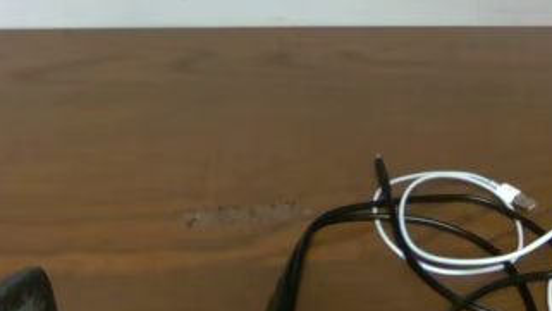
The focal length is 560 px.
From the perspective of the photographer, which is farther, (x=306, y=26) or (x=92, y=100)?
(x=306, y=26)

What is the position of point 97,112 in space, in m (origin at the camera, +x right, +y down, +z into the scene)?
(-0.144, -0.036, 0.467)

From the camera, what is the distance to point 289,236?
35.4 centimetres

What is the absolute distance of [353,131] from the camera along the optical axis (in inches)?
18.07

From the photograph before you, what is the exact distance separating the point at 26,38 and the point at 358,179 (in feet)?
1.240

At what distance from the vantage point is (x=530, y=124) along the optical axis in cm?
48.1

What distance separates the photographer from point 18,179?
0.392 meters

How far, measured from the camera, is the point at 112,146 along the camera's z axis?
427 mm

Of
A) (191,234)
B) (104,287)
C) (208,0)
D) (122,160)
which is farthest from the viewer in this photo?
(208,0)

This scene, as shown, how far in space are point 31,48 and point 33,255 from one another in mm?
290

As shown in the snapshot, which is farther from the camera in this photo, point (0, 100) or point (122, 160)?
point (0, 100)

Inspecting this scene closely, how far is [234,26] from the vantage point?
63.3cm

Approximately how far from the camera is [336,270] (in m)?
0.329

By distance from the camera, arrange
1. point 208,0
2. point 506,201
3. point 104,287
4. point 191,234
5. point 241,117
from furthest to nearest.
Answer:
1. point 208,0
2. point 241,117
3. point 506,201
4. point 191,234
5. point 104,287

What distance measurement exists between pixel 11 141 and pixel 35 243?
4.59 inches

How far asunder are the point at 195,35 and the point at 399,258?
0.366 metres

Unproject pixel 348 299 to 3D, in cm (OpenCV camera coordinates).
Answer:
(4.1, 8.0, 31.2)

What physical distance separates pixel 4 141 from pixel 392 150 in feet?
0.960

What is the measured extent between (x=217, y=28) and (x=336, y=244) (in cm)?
35.8

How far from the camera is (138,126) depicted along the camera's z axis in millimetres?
453

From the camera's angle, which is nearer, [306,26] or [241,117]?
[241,117]

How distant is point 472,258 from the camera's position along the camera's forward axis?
1.105 ft

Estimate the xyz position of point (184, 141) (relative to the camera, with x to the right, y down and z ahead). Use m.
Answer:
(-0.069, -0.011, 0.438)
